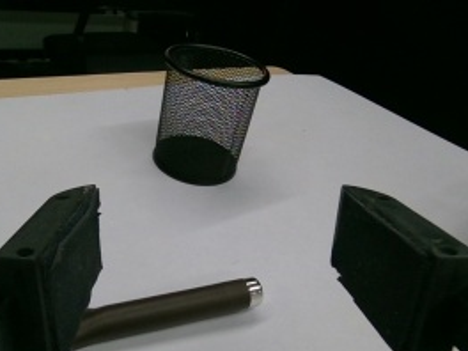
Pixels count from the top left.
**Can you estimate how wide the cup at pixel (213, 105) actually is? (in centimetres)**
Around 7.4 centimetres

